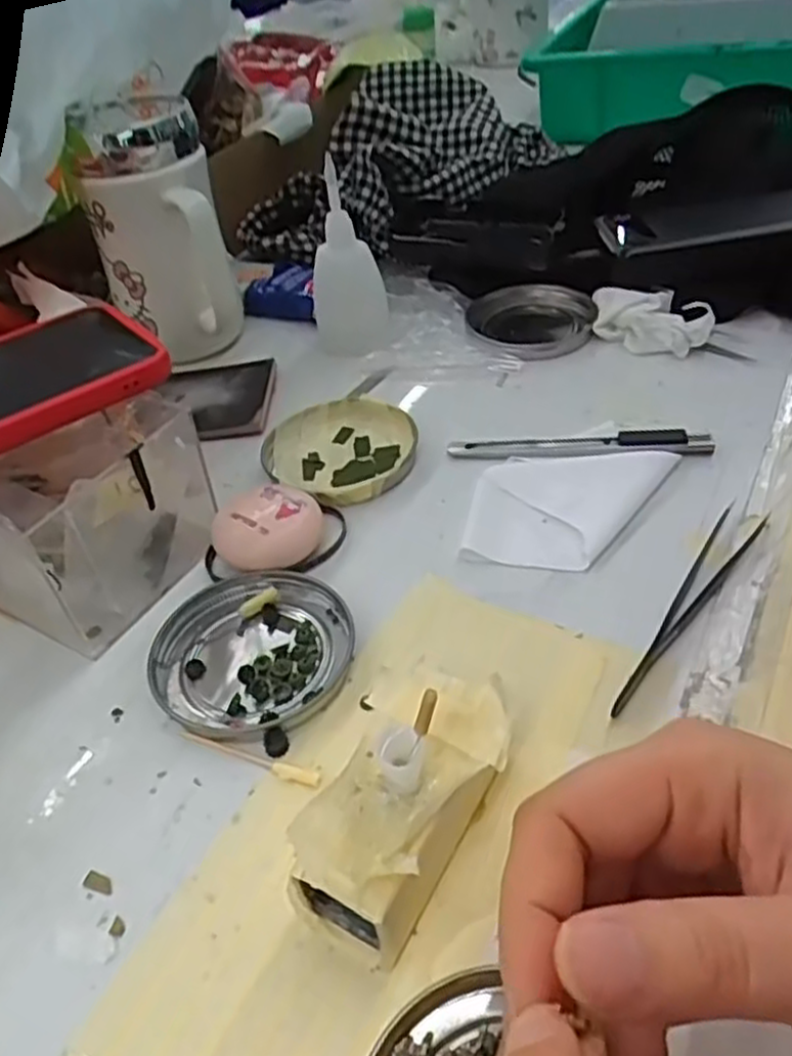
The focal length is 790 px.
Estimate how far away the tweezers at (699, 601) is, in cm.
31.0
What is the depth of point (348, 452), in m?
0.402
